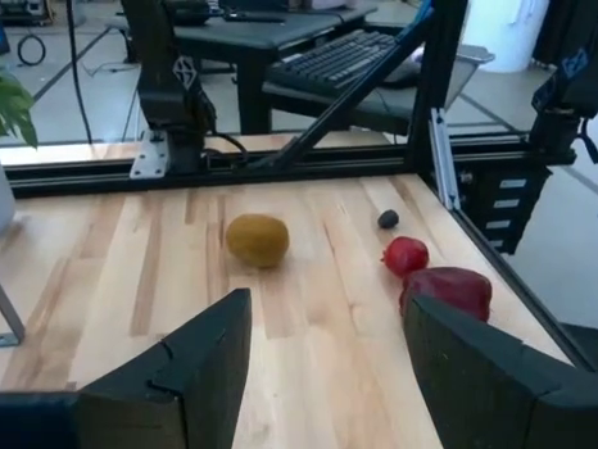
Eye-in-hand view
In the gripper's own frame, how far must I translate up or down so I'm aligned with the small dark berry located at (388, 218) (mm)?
110 millimeters down

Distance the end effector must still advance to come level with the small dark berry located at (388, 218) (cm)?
42.0 centimeters

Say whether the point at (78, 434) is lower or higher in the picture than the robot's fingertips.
lower

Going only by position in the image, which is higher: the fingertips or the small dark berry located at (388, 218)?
the small dark berry located at (388, 218)

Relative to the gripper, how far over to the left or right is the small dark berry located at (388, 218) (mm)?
114 millimeters to the right

